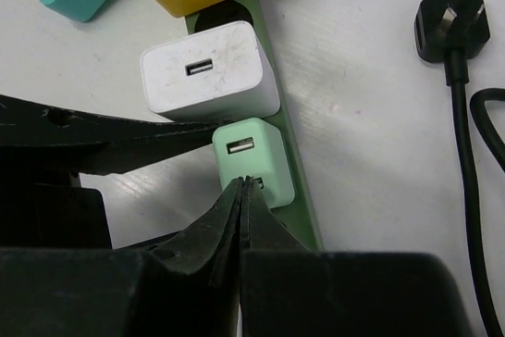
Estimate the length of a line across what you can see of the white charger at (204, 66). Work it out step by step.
Physical size ≈ 4.2 cm
Opposite edges: (197, 33), (217, 119)
Apparent size = √((217 - 197)² + (119 - 33)²) = 88 px
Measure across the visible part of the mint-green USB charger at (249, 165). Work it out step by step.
Physical size ≈ 3.2 cm
Opposite edges: (219, 173), (286, 157)
Apparent size = √((286 - 219)² + (173 - 157)²) = 69 px
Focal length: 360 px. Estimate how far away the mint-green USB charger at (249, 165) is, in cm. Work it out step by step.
Distance = focal length × physical size / apparent size = 360 × 3.2 / 69 = 16.7 cm
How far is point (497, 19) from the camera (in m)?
0.214
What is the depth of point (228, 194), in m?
0.123
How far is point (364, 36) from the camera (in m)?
0.230
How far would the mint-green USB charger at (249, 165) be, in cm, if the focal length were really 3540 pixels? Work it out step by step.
Distance = focal length × physical size / apparent size = 3540 × 3.2 / 69 = 164.2 cm
